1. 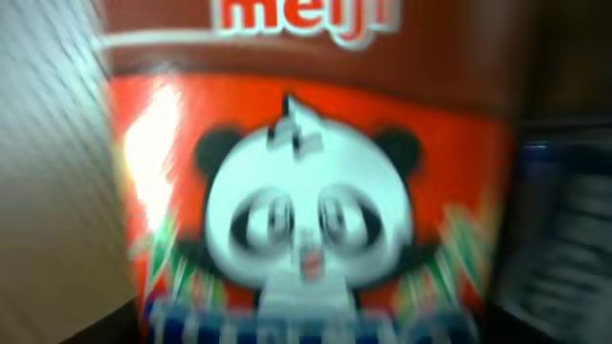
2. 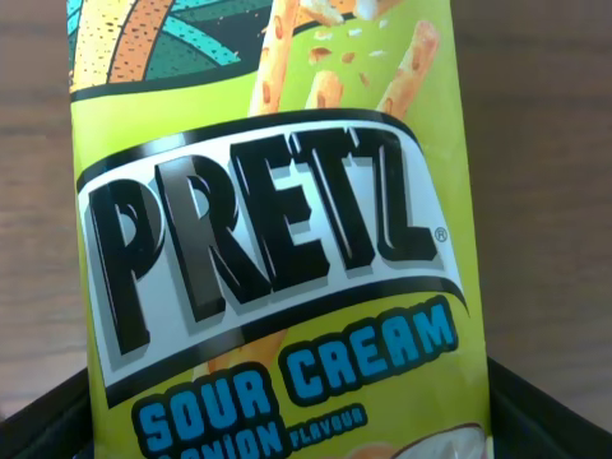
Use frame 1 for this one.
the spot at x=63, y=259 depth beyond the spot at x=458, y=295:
0.056 meters
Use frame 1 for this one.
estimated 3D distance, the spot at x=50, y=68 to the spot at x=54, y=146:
0.025 meters
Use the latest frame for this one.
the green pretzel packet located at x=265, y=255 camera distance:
0.069 meters
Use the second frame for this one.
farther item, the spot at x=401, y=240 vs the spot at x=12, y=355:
the spot at x=12, y=355
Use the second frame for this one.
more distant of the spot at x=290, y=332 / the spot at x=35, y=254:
the spot at x=35, y=254
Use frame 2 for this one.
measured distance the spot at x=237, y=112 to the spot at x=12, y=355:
0.100 meters
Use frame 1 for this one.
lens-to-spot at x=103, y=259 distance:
0.115 meters
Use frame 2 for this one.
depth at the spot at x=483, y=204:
0.116 meters
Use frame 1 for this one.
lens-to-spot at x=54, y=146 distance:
0.097 meters
